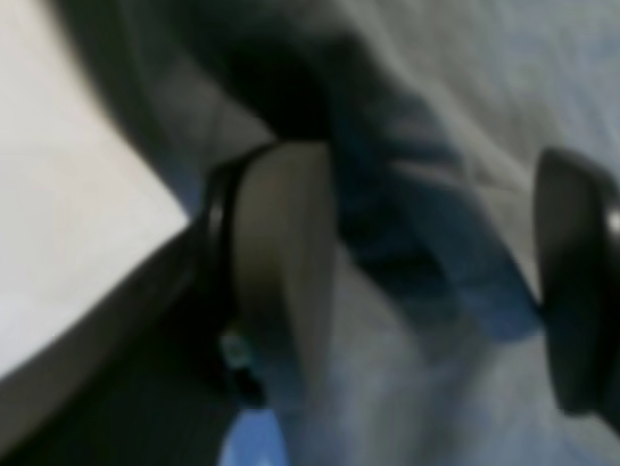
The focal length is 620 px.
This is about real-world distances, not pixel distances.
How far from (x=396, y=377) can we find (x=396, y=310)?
16mm

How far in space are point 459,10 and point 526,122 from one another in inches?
1.40

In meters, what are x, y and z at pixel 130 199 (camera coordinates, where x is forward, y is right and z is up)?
(0.126, -0.033, 0.006)

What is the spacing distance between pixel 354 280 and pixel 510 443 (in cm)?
6.2

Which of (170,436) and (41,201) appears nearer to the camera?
(170,436)

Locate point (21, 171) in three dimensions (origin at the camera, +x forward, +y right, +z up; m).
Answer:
(0.119, -0.049, 0.011)

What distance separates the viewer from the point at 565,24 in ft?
0.568

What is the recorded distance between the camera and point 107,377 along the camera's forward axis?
0.231ft

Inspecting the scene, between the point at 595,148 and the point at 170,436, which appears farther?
the point at 595,148

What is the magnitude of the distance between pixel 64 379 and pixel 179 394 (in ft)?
0.057

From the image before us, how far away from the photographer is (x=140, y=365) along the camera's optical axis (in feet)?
0.248

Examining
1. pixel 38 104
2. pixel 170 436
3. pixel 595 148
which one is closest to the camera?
pixel 170 436

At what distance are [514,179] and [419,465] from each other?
0.258ft

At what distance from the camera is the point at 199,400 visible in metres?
0.090

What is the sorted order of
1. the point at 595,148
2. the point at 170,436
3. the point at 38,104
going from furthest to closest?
the point at 595,148, the point at 38,104, the point at 170,436

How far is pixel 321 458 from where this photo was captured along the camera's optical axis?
0.468ft

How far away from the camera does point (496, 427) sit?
6.13 inches

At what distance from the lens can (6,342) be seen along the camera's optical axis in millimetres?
118

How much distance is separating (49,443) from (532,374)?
128 millimetres

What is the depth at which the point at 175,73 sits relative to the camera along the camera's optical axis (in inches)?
4.67

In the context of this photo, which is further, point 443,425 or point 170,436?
point 443,425

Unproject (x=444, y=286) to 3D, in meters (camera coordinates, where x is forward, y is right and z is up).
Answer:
(0.149, 0.033, -0.013)

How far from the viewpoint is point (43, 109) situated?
0.121 meters
